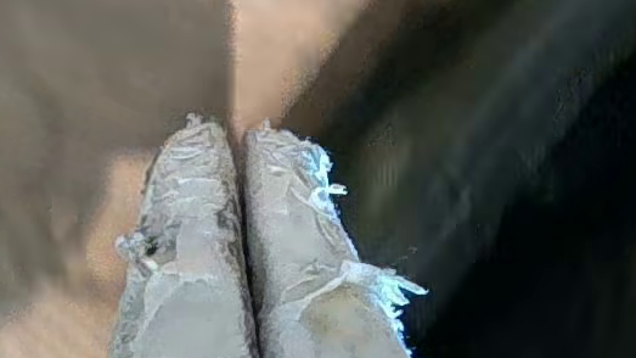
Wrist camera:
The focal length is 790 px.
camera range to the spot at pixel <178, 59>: 10.0 inches
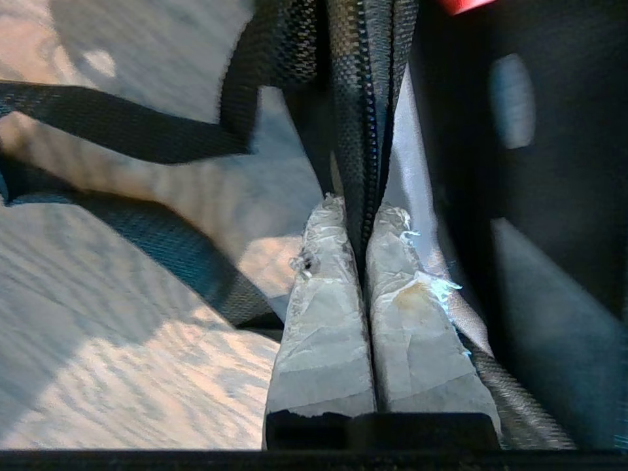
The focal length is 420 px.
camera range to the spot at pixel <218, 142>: 8.4 inches
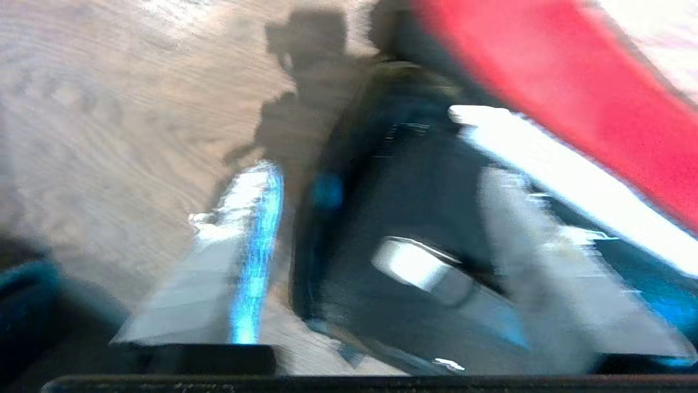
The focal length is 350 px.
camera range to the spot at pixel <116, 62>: 12.8 inches
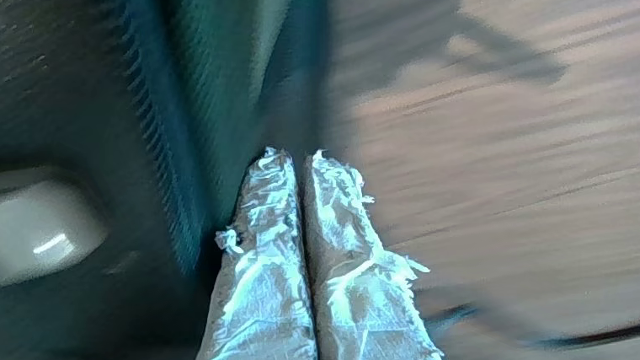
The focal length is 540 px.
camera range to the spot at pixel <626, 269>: 16.3 inches
